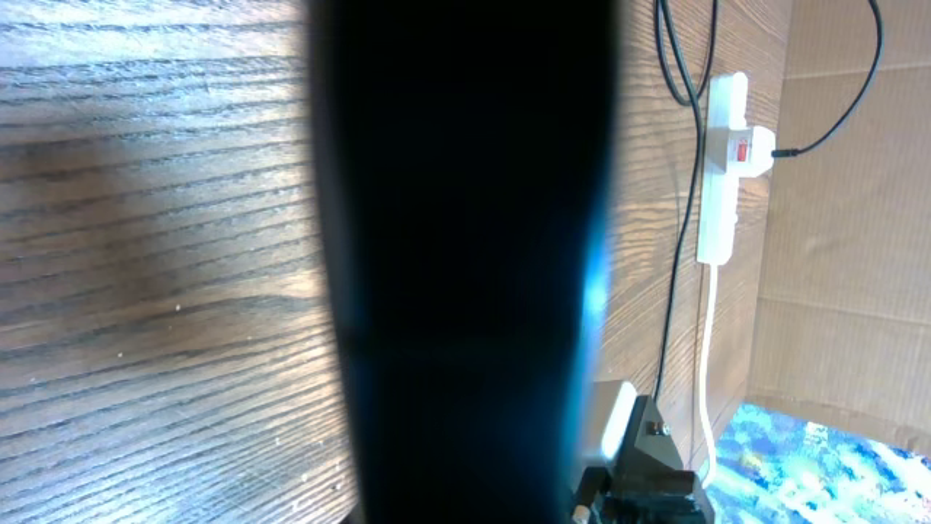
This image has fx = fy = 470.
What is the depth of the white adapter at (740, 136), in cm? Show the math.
Actual span ~ 19.3 cm
Edges: (732, 250), (745, 75)
Span in pixels = sqrt((745 - 732)**2 + (250 - 75)**2) = 175 px
Distance from the camera = focal length * actual span / span in pixels = 470 * 19.3 / 175 = 51.8 cm
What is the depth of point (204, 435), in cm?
16.0
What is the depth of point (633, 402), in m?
0.194
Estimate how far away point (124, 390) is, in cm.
14.0
